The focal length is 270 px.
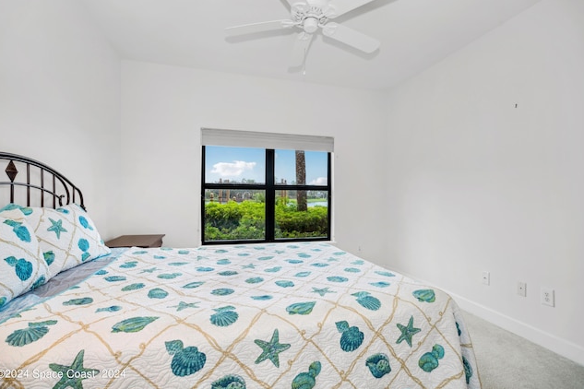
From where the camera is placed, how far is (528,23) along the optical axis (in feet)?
7.17

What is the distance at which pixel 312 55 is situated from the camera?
114 inches

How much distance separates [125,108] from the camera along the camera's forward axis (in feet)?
9.83

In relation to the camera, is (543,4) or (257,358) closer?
(257,358)

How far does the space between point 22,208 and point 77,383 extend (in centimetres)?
107

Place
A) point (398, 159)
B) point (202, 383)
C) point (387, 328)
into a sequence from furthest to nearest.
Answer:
point (398, 159) > point (387, 328) > point (202, 383)

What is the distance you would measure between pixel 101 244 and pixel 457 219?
3113 mm

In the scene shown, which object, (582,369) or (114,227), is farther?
(114,227)

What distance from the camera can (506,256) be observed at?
2.34 meters

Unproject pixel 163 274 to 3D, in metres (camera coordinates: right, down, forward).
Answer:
(-0.70, 0.43, 1.48)

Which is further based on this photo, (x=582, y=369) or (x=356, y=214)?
(x=356, y=214)

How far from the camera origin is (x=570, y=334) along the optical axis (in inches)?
74.5

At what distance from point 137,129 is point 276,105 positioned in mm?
1630

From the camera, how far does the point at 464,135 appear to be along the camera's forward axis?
2735 mm

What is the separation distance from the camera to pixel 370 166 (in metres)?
3.85

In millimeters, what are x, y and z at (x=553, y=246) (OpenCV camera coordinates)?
(1912, 382, 2015)

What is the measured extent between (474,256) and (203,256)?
2.48 metres

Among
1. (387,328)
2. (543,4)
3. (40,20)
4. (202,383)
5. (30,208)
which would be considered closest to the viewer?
(202,383)

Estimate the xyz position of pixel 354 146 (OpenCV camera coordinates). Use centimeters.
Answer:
(86, -67, 378)

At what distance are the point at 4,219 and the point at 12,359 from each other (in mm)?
706

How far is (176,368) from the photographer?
0.83 metres

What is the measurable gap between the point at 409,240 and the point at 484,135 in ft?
4.88

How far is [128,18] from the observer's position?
2308 mm
